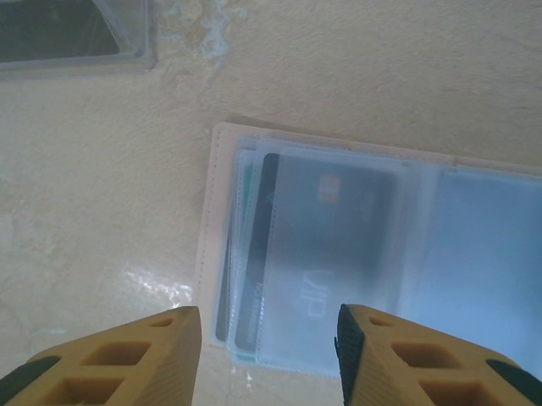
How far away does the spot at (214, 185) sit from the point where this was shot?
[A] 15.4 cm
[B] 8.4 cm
[A] 15.4 cm
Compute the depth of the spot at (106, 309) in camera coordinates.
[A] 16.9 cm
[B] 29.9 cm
[A] 16.9 cm
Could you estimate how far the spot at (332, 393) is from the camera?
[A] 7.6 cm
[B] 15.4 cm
[B] 15.4 cm
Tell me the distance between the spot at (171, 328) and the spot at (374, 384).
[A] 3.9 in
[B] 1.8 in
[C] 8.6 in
[B] 1.8 in
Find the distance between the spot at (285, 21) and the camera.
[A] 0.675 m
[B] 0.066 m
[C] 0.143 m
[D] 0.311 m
[C] 0.143 m
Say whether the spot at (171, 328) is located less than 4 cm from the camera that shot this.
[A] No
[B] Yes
[A] No
